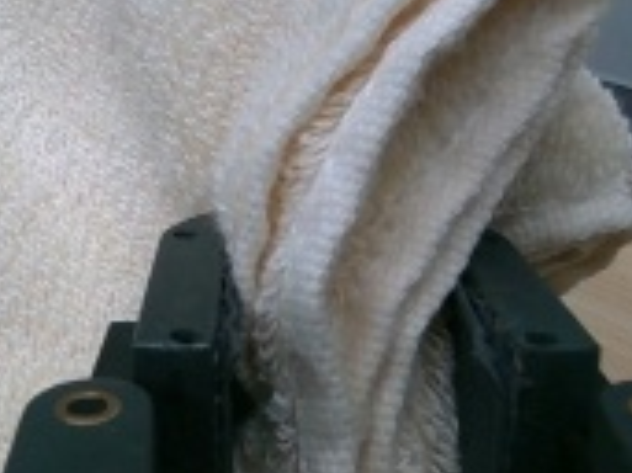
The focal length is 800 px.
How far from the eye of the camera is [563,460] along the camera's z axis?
0.078 m

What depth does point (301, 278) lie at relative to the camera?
0.251 ft

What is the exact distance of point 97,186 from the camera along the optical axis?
9.7 centimetres

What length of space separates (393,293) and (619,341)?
0.377 meters

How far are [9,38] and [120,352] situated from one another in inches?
1.98

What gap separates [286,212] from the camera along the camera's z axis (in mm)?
81

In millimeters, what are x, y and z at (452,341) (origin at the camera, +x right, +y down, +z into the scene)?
(15, 11, 89)

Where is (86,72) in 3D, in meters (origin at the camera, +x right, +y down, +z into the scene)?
(-0.029, -0.021, 0.099)

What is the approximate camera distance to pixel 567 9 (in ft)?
0.273

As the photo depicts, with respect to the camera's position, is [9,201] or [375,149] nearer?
[375,149]

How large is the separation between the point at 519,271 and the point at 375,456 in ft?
0.082

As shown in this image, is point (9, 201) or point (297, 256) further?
point (9, 201)

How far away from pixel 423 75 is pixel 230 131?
0.022m

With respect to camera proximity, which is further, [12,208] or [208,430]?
[12,208]

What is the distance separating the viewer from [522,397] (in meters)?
0.075

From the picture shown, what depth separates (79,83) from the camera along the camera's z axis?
9.9 centimetres

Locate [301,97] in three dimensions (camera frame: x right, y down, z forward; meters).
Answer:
(-0.002, -0.014, 0.081)

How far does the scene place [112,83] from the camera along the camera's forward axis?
0.321ft

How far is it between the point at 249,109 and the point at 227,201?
11 millimetres

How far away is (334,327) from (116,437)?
24 mm

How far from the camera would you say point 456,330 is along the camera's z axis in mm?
87
